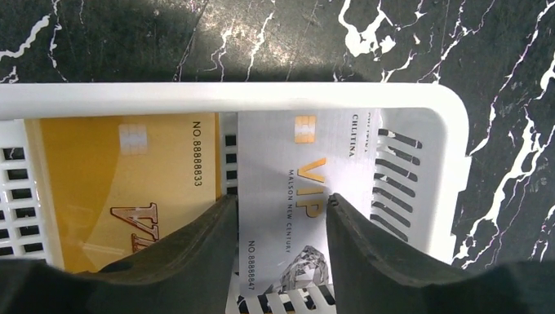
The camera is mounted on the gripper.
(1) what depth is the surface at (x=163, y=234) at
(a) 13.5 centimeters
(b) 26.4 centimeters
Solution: (a)
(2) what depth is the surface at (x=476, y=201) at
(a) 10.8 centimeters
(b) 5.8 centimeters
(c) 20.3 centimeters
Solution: (c)
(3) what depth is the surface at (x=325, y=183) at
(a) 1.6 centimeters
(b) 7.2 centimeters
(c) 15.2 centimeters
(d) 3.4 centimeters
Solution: (c)
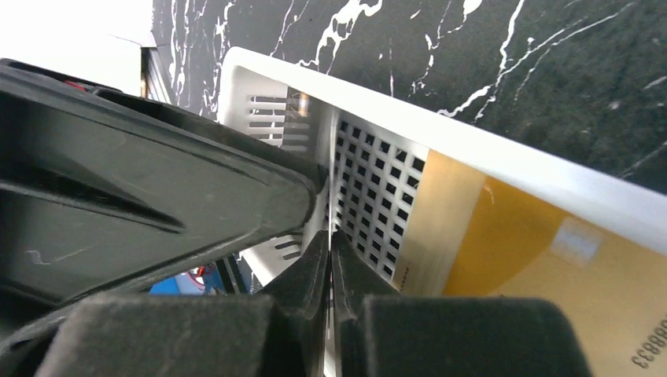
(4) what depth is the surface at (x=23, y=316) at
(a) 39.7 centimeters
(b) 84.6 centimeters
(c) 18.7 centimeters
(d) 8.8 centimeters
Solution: (d)
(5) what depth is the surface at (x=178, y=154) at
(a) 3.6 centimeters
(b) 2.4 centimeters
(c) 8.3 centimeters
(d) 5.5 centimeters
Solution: (c)
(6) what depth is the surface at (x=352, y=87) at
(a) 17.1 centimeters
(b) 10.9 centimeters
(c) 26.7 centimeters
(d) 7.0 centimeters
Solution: (b)
